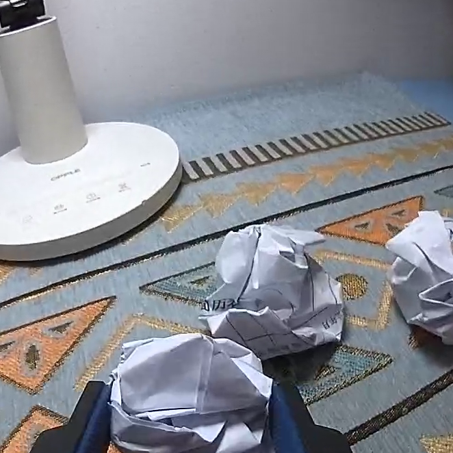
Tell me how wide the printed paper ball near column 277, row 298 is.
0.054 m
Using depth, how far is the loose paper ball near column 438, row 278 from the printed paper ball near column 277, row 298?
0.062 m
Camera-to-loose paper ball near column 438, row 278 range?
0.133 m
